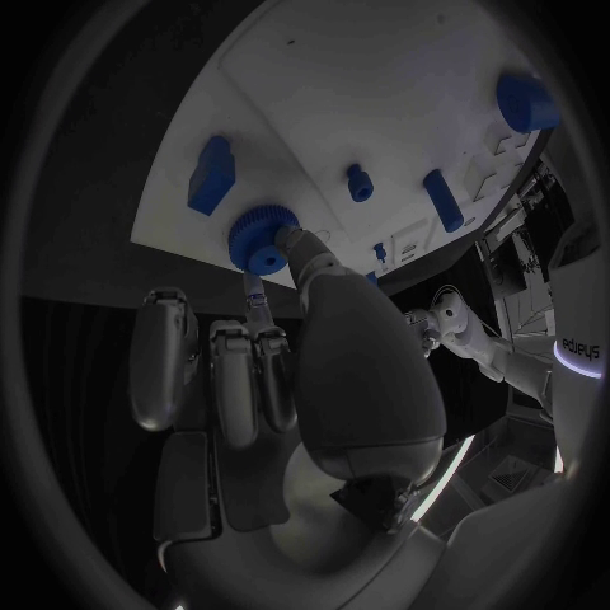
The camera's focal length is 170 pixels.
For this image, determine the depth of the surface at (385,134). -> Approximately 6.7 cm.
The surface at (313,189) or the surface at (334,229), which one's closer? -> The surface at (313,189).
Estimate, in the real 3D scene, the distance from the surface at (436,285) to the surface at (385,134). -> Approximately 144.4 cm.
